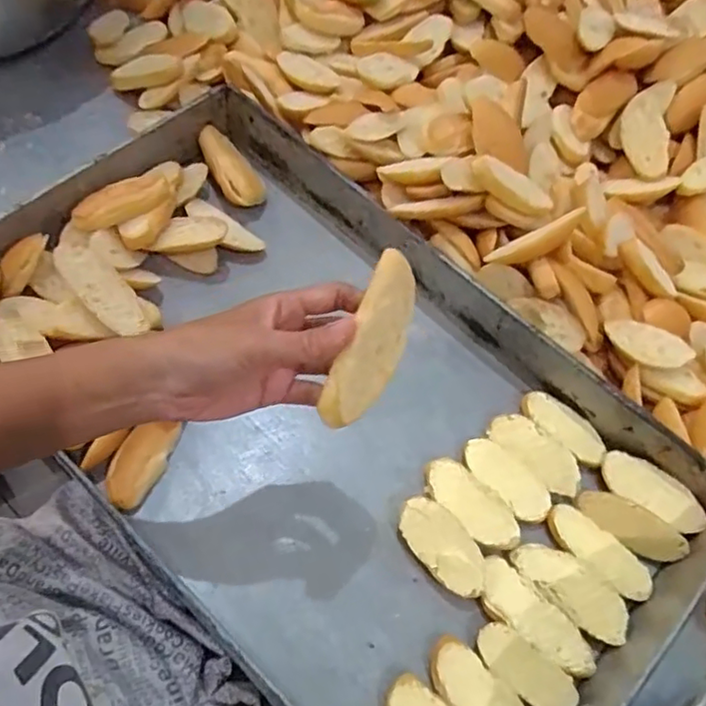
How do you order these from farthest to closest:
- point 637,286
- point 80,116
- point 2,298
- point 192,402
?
point 80,116, point 637,286, point 2,298, point 192,402

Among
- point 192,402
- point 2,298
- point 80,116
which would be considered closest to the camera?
point 192,402

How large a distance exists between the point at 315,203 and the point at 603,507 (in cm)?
40.0

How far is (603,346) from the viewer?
58.5 centimetres

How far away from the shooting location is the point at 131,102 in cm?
69.3

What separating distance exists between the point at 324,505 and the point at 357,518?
0.099ft

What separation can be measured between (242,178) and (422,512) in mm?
371

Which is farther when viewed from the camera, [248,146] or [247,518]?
[248,146]

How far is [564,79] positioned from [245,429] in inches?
21.24

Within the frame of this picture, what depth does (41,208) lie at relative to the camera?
0.55m

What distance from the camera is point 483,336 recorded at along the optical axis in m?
0.58

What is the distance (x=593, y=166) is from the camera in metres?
0.70

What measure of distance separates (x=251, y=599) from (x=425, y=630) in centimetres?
13.8

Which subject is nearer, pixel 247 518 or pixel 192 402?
pixel 192 402

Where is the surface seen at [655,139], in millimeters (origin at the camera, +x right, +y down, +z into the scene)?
(323, -225, 712)

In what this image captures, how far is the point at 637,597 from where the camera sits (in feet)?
1.58

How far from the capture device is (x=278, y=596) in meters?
0.45

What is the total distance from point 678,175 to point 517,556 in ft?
1.56

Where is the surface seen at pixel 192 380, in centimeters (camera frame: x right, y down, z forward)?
(-9.1, 1.7, 33.8)

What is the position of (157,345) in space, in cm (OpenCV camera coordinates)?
(-11.2, -0.3, 34.2)

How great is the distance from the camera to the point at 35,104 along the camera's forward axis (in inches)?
26.96

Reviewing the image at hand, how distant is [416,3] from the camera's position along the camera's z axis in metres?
0.77

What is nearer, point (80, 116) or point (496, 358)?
point (496, 358)
